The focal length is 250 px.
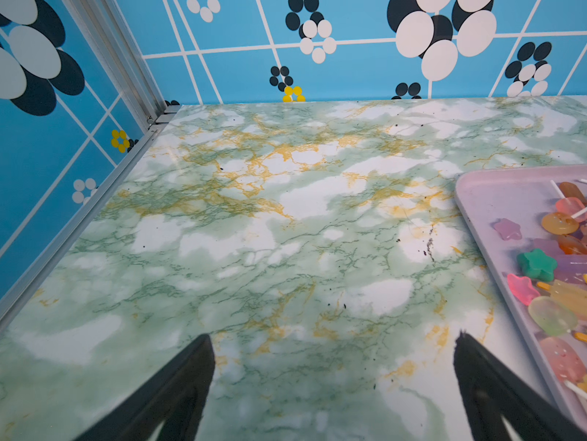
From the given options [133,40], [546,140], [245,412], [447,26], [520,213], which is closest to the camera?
[245,412]

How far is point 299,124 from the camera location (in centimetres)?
34.5

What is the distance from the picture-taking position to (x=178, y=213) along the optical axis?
26.2 cm

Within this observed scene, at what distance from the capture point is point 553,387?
0.127 m

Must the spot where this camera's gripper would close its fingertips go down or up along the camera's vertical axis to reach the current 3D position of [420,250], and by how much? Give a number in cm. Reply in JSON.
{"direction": "up", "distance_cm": 2.2}

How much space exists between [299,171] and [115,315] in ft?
0.643

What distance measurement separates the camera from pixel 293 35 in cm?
35.2

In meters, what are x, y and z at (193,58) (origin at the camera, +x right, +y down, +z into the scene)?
(-0.150, -0.231, 0.391)

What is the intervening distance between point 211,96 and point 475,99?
0.426 m

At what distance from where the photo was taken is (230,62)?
38.7 centimetres

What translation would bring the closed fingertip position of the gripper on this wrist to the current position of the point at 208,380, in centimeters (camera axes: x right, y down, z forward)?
(-4.7, 1.5, 1.2)

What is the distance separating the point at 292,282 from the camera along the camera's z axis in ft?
0.653

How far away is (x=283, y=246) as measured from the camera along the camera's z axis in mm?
221

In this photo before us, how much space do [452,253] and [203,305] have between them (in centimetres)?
20.2

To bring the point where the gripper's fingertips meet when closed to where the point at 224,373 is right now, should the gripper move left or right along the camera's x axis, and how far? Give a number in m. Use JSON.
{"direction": "left", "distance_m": 0.056}

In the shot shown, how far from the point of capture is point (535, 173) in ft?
0.731

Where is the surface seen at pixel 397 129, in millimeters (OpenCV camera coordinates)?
(142, -115, 313)

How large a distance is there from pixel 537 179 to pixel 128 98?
0.543m

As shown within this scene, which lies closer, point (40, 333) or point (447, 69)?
point (40, 333)

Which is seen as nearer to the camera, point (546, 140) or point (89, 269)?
point (89, 269)

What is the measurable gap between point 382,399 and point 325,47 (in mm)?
403

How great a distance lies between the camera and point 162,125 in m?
0.402

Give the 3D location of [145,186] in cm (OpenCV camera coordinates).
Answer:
(-15.8, -3.5, 29.4)

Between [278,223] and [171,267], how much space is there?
9.4 centimetres

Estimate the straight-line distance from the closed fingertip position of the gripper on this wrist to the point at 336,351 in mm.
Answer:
78

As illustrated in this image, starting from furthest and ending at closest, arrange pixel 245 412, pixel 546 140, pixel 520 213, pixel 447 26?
pixel 447 26 → pixel 546 140 → pixel 520 213 → pixel 245 412

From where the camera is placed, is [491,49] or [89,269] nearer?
[89,269]
